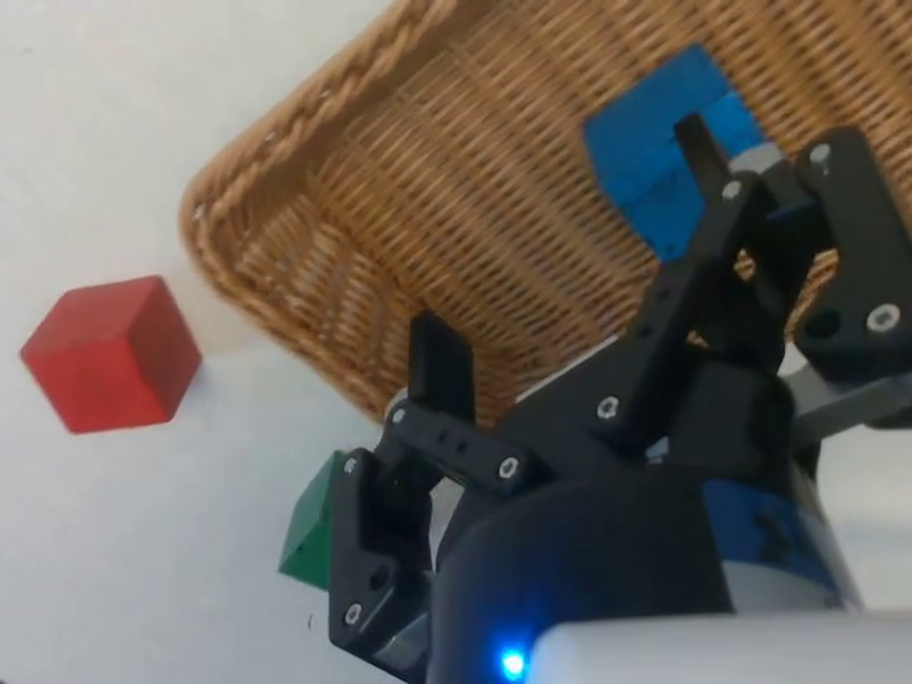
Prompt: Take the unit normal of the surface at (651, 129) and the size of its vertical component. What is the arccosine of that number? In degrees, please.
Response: around 87 deg

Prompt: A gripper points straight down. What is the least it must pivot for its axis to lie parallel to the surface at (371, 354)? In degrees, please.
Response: around 23 deg

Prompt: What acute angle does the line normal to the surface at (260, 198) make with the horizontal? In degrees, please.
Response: around 21 deg

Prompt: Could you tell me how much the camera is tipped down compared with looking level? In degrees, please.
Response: around 54 deg

